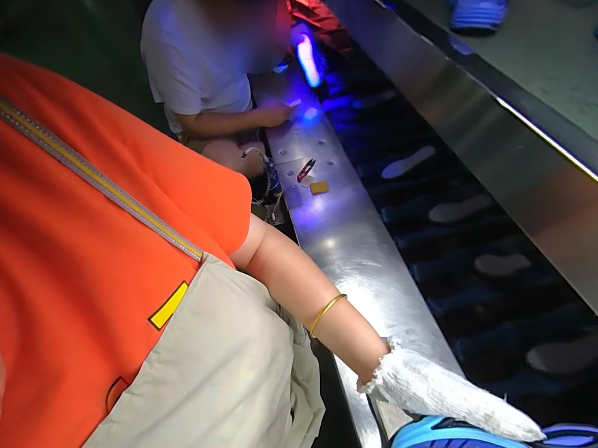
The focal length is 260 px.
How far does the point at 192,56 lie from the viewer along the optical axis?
790mm

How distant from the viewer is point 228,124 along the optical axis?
0.982 metres

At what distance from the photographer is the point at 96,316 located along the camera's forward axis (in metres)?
0.141

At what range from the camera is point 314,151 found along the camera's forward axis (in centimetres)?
89.7

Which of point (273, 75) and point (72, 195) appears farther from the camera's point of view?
point (273, 75)

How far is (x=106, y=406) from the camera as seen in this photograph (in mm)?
139

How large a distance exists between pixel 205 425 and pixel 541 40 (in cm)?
60.2

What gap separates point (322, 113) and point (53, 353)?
3.415ft

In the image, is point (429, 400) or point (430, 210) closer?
point (429, 400)

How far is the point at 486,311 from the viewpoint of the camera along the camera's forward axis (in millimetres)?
699

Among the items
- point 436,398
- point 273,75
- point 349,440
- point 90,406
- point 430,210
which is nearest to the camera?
point 90,406

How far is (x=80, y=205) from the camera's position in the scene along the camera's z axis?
14.4 centimetres

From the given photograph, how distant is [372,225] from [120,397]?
2.162 ft

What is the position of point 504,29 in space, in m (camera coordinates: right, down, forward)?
(0.312, -0.294, 0.390)

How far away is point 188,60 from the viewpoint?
793 mm

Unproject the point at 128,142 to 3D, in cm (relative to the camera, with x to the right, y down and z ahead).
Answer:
(-11.6, -5.5, 17.6)

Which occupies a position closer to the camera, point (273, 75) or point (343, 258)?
point (343, 258)

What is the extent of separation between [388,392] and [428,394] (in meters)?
0.034

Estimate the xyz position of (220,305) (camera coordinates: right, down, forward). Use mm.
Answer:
(-61, 64, 202)

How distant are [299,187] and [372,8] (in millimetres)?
453

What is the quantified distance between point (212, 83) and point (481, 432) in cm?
107.2

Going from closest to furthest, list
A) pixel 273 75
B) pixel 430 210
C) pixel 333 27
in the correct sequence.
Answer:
1. pixel 430 210
2. pixel 273 75
3. pixel 333 27

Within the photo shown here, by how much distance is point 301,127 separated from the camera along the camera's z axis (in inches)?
38.49
